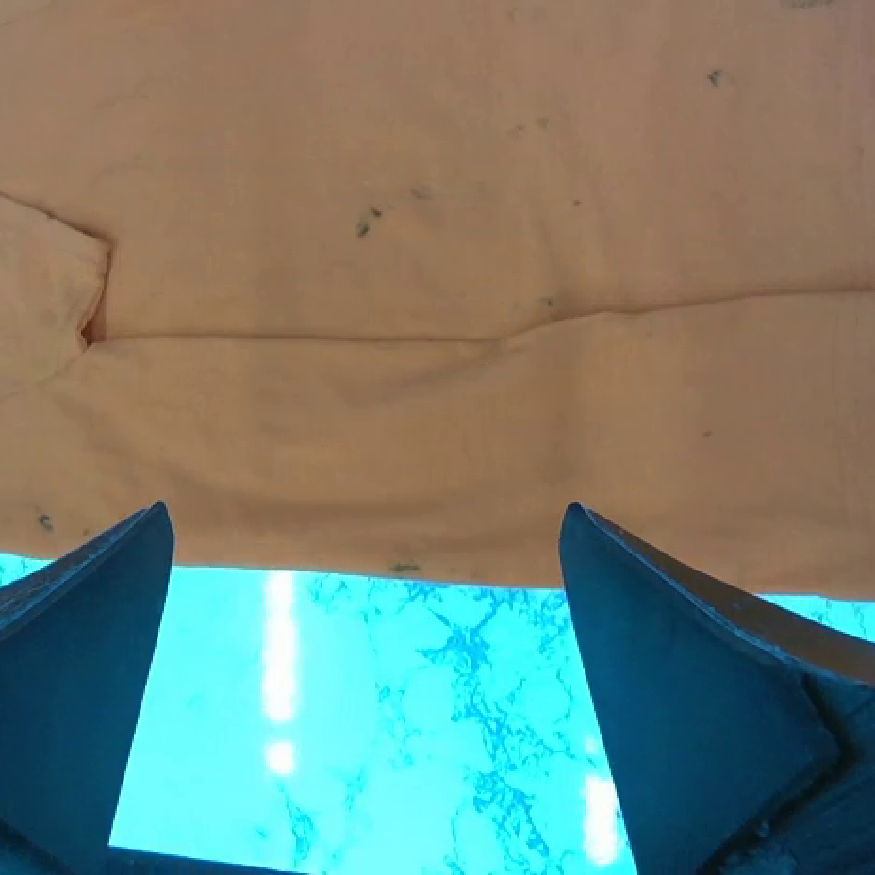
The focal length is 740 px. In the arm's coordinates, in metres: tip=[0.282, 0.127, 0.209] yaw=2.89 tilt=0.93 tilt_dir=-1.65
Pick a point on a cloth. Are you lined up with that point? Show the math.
Cloth: at (502, 247)
Going straight down, the gripper lands at: (460, 487)
Gap right in the image: about 0.021 m
Gap up in the image: about 0.111 m
Image right, in the arm's axes = (cos(yaw), sin(yaw)) = (cos(2.89), sin(2.89)) = (-0.969, 0.249)
Image up, in the arm's axes = (-sin(yaw), cos(yaw)) = (-0.249, -0.969)
Move = gap right * image right + gap up * image up = 0.021 * (-0.969, 0.249) + 0.111 * (-0.249, -0.969) = (-0.048, -0.102) m
New position = tip + move = (0.282, 0.127) + (-0.048, -0.102) = (0.234, 0.025) m
Distance to move = sqrt((-0.048)^2 + (-0.102)^2) = 0.113 m
Lined up (within 0.02 m)? 0.113 >= 0.02, so no
